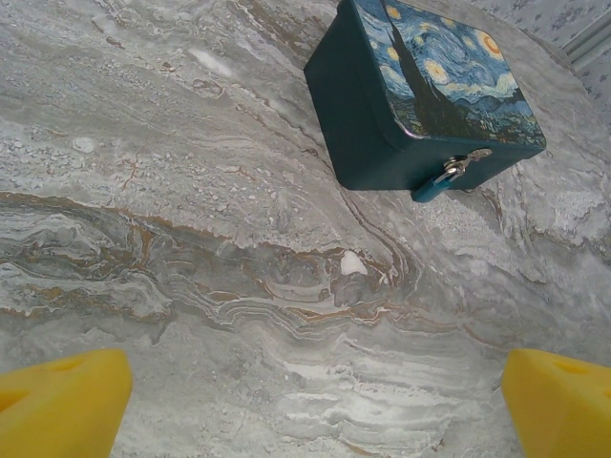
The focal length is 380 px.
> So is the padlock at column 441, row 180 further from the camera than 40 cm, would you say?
no
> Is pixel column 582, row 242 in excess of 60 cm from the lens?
no
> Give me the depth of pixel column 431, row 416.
~24.2 cm
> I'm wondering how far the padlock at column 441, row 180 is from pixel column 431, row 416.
~17.4 cm
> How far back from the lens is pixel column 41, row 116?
~20.3 cm
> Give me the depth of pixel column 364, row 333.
~24.4 cm
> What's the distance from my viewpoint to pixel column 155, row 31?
~26.2 cm
